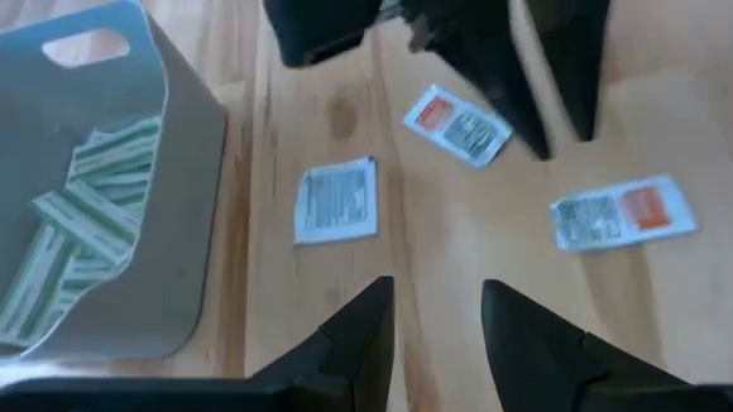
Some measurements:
Q1. I want to know how far the white packet at x=619, y=215 is from the camera. Reply in plain English.
A1. Roughly 20.3 centimeters from the viewpoint.

Q2. Estimate the physical length of the white packet at x=619, y=215 from the picture. Reply in plain English.
A2. I'd guess 6.3 centimeters.

Q3. is the white packet at x=619, y=215 over 2 centimeters wide
True or false?
A3. True

